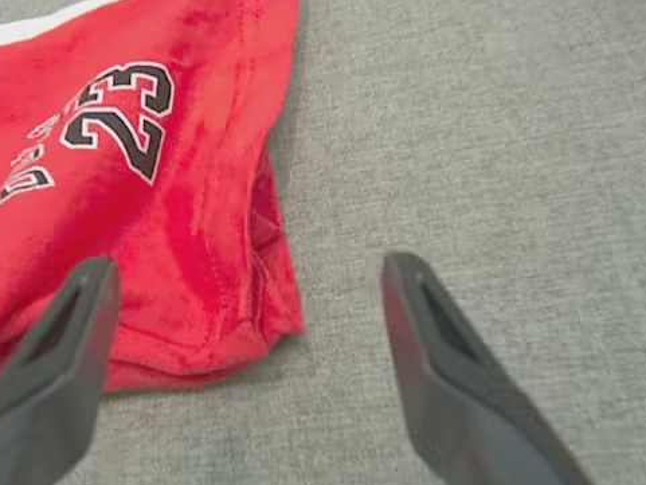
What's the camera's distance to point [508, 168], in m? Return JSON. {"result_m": 0.177}
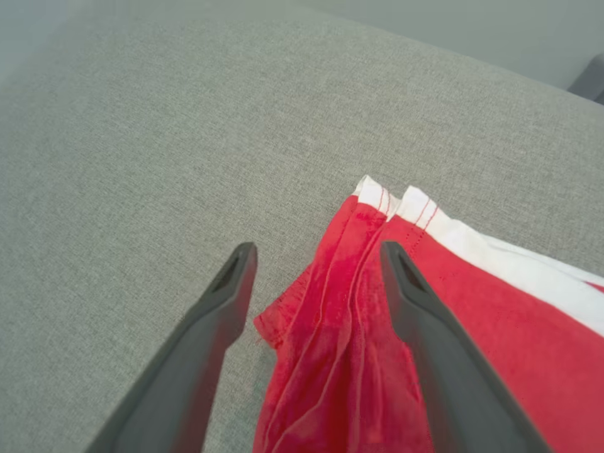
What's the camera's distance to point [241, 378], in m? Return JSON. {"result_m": 0.177}
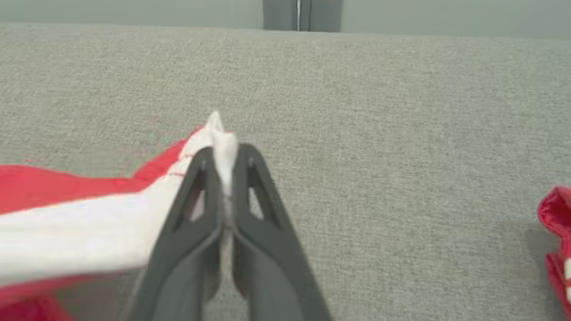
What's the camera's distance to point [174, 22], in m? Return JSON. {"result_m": 0.682}
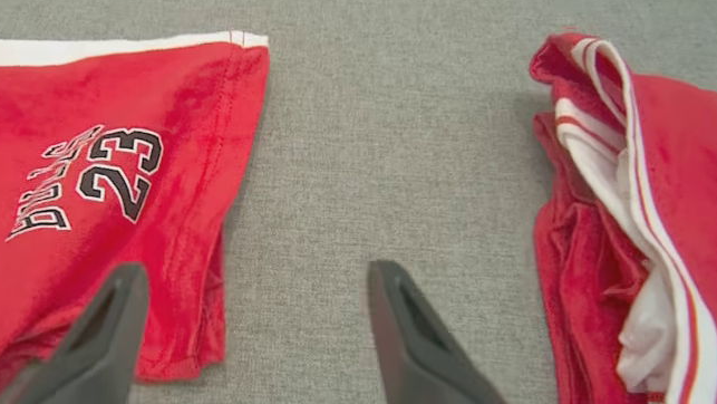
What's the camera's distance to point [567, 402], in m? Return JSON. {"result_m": 0.205}
